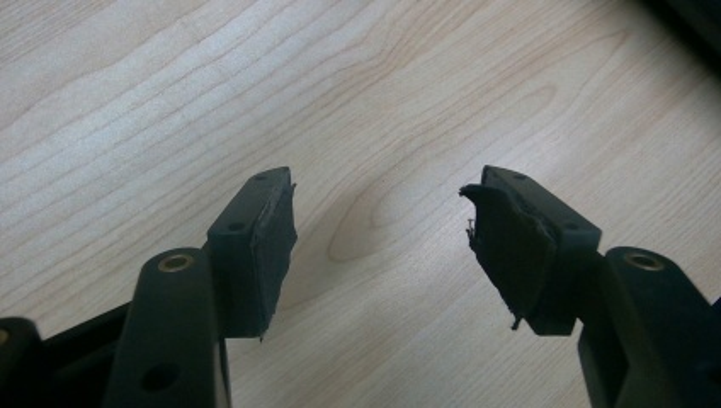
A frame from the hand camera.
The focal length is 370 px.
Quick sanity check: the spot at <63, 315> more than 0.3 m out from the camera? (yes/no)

no

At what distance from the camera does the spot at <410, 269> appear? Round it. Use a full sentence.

The z-distance from the camera to the spot at <410, 269> is 0.15 m.

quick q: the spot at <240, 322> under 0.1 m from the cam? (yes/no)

yes

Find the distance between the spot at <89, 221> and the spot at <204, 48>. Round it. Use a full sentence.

A string stretched from the spot at <89, 221> to the spot at <204, 48> would measure 0.08 m.

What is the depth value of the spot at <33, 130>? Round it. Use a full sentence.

The spot at <33, 130> appears at a camera distance of 0.14 m.

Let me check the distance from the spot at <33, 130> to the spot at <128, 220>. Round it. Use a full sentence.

The direct distance between the spot at <33, 130> and the spot at <128, 220> works out to 0.05 m.

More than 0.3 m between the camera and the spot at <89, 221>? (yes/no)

no

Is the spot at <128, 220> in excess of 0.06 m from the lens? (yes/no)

yes

